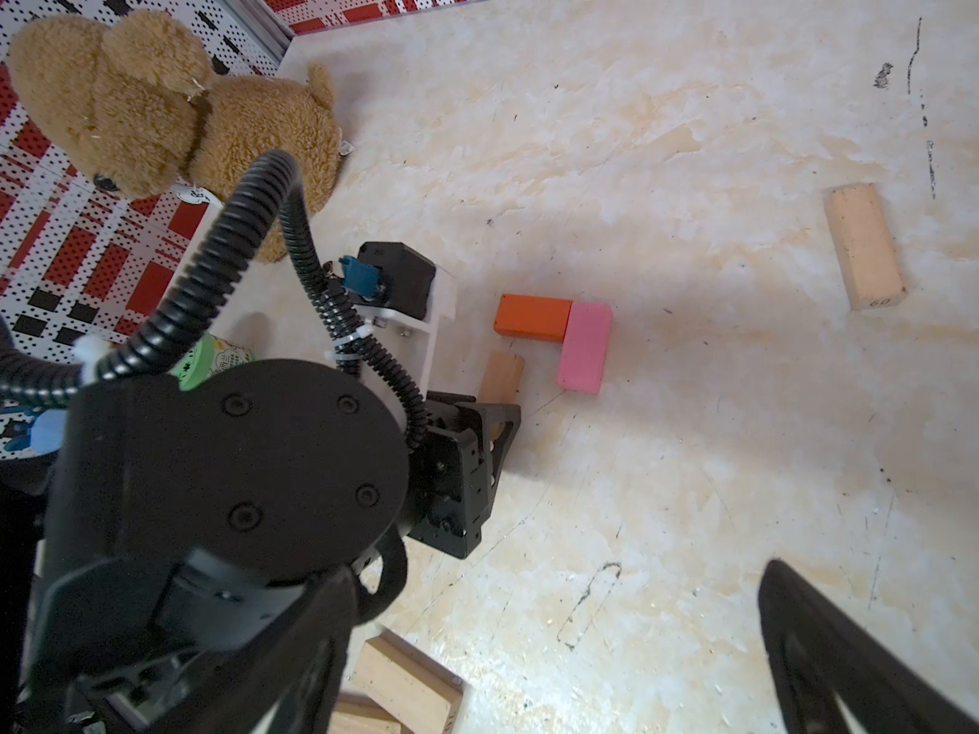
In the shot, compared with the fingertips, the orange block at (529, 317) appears higher.
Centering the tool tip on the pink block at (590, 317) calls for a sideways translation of 29 millimetres right.
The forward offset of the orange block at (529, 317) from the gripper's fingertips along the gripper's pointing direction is 233 millimetres.
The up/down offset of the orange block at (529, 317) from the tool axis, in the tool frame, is 25 millimetres down.
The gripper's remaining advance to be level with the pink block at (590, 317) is 218 millimetres.
